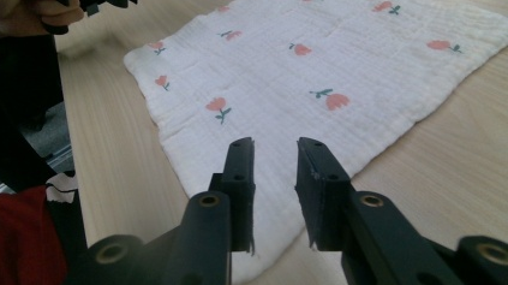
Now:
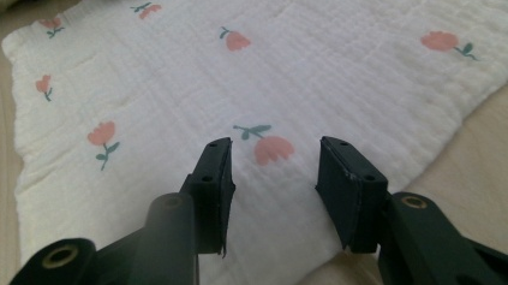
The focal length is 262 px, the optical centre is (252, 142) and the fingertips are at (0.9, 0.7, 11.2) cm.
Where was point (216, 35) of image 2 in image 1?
[286, 47]
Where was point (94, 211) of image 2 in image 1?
[219, 147]
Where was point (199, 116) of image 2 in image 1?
[285, 89]
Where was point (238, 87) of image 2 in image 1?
[307, 74]
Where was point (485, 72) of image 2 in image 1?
[468, 59]
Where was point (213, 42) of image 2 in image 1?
[284, 51]
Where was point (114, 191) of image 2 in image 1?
[233, 135]
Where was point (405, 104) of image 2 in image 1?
[420, 76]
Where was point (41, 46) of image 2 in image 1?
[152, 59]
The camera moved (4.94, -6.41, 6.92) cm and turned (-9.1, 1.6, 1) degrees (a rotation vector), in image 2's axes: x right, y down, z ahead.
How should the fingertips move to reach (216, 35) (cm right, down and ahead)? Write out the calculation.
Same point in image 1: (286, 47)
Lens distortion: small
Without the rotation = (286, 47) rotated by (9.1, -1.6, -1) degrees = (279, -4)
Parallax in x = 279 - 216 = 63 px
Pixels from centre = 279 - 252 = 27 px
Depth = (focal length * move right - pixels from centre * move ahead) / parallax = (262 * 4.94 - 27 * 6.92) / 63 = (1294.28 - 186.84) / 63 = 1107.44 / 63 = 17.6 cm
Right of the camera = (x - centre x) * depth / focal length = (216 - 252) * 17.6 / 262 = -2.4 cm
Down from the camera = (y - centre y) * depth / focal length = (35 - 142) * 17.6 / 262 = -7.2 cm
Offset = (right, down, depth) - fingertips = (-2.4, -7.2, 17.6) - (0.9, 0.7, 11.2) = (-3.3, -7.9, 6.4) cm
Between the fingers? no
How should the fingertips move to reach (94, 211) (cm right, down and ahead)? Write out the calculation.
Same point in image 1: (219, 147)
Lens distortion: small
Without the rotation = (219, 147) rotated by (9.1, -1.6, -1) degrees = (211, 106)
Parallax in x = 211 - 94 = 117 px
Pixels from centre = 211 - 252 = -41 px
Depth = (focal length * move right - pixels from centre * move ahead) / parallax = (262 * 4.94 - (-41) * 6.92) / 117 = (1294.28 - (-283.72)) / 117 = 1578 / 117 = 13.5 cm
Right of the camera = (x - centre x) * depth / focal length = (94 - 252) * 13.5 / 262 = -8.1 cm
Down from the camera = (y - centre y) * depth / focal length = (211 - 142) * 13.5 / 262 = 3.6 cm
Offset = (right, down, depth) - fingertips = (-8.1, 3.6, 13.5) - (0.9, 0.7, 11.2) = (-9.0, 2.9, 2.3) cm
Between the fingers? no
